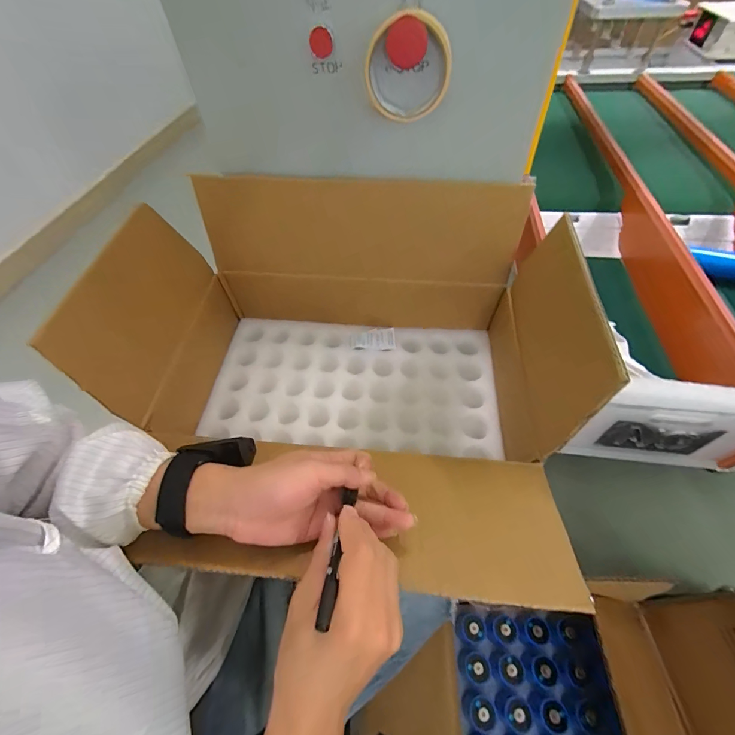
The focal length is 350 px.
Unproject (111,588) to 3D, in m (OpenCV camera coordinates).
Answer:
(-0.161, 0.139, 0.221)

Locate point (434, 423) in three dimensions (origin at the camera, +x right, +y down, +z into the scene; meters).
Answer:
(0.106, 0.088, 0.549)

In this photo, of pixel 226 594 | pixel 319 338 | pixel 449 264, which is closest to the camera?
pixel 226 594

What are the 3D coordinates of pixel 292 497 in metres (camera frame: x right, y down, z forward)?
(-0.059, 0.102, 0.274)

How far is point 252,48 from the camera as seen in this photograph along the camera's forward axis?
240 millimetres

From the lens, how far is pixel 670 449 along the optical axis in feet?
1.246

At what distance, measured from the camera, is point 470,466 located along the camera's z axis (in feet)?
1.261

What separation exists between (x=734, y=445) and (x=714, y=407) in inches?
2.79

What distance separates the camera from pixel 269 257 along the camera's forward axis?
56.3 centimetres

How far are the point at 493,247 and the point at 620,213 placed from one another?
28.0 centimetres

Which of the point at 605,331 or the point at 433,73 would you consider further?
the point at 433,73

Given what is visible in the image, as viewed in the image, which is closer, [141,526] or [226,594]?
[141,526]

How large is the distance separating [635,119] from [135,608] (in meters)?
1.157

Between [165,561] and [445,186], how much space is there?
0.504 m

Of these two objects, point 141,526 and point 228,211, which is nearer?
point 141,526

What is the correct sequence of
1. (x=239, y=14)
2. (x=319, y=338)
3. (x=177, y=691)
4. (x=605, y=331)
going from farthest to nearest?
(x=319, y=338) → (x=605, y=331) → (x=177, y=691) → (x=239, y=14)

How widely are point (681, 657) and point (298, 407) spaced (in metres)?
0.663

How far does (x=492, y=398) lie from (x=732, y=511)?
41.53 inches

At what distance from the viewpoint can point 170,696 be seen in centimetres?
23.2

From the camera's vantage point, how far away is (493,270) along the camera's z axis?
0.577 m

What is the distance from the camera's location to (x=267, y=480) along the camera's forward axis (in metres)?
0.275

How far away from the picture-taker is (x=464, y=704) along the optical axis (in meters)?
0.546

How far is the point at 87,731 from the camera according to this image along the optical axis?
0.187m
